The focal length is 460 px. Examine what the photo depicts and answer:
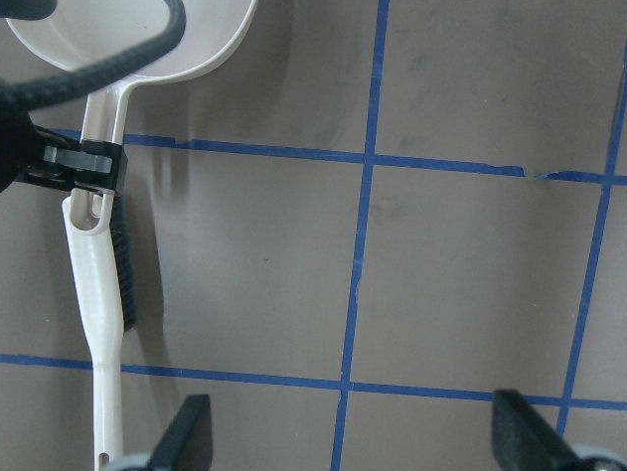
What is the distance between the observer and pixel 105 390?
427 mm

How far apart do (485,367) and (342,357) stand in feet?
0.495

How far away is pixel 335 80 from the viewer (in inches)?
17.20

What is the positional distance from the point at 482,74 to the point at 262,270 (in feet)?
0.941

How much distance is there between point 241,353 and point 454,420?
0.239 metres

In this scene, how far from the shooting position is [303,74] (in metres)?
0.436

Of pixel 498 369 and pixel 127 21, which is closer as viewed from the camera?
pixel 127 21

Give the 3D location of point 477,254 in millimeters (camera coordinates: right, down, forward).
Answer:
(166, 20, 462)

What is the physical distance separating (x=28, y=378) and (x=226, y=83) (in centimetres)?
37.4

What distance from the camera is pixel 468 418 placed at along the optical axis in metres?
0.491

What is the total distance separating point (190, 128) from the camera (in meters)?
0.447

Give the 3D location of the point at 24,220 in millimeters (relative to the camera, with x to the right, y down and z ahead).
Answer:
(-291, -16, 465)

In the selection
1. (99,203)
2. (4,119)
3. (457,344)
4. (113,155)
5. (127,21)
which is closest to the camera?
(4,119)

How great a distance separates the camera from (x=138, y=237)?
18.33 inches

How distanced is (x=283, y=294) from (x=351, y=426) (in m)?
0.163

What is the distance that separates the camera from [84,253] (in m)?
0.411

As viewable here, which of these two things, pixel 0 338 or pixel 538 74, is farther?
pixel 0 338

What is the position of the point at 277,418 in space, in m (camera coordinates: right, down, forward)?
(-0.038, 0.197, 0.495)

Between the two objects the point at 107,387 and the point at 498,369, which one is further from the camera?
the point at 498,369

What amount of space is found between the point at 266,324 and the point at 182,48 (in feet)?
0.929

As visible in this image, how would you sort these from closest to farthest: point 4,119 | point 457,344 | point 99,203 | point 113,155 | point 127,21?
point 4,119
point 113,155
point 99,203
point 127,21
point 457,344

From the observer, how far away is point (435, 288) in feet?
1.538

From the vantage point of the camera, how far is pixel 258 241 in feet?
1.522
